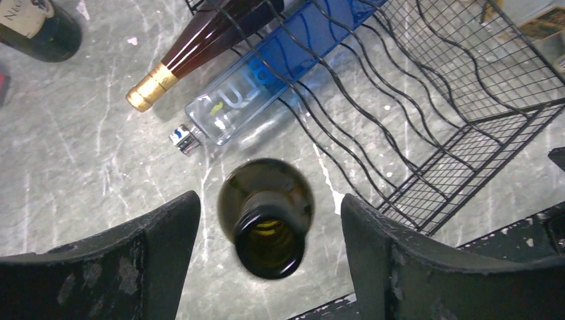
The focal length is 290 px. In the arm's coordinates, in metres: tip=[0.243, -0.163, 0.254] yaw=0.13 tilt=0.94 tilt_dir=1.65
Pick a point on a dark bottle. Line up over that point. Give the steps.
Dark bottle: at (40, 30)
Going straight down, the gripper lands at: (264, 183)
Offset right in the image ≈ -0.253 m
Offset up in the image ≈ 0.170 m
Image right, in the arm's axes = (cos(yaw), sin(yaw)) = (cos(0.13), sin(0.13)) = (0.992, 0.130)
Image up, in the arm's axes = (-sin(yaw), cos(yaw)) = (-0.130, 0.992)
Move = offset right × image right + offset up × image up = -0.253 × (0.992, 0.130) + 0.170 × (-0.130, 0.992) = (-0.273, 0.136) m
Target = tip + move = (0.243, -0.163) + (-0.273, 0.136) = (-0.030, -0.027) m
Distance to move = √((-0.273)² + 0.136²) = 0.305 m
Lined up before the move (within 0.02 m)? 0.305 ≥ 0.02, so no
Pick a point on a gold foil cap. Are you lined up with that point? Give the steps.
Gold foil cap: at (159, 80)
Going straight down, the gripper lands at: (264, 183)
Offset right in the image ≈ -0.125 m
Offset up in the image ≈ 0.122 m
Image right, in the arm's axes = (cos(yaw), sin(yaw)) = (cos(0.13), sin(0.13)) = (0.992, 0.130)
Image up, in the arm's axes = (-sin(yaw), cos(yaw)) = (-0.130, 0.992)
Move = offset right × image right + offset up × image up = -0.125 × (0.992, 0.130) + 0.122 × (-0.130, 0.992) = (-0.140, 0.105) m
Target = tip + move = (0.243, -0.163) + (-0.140, 0.105) = (0.103, -0.058) m
Distance to move = √((-0.140)² + 0.105²) = 0.175 m
Lined up (within 0.02 m)? 0.175 ≥ 0.02, so no
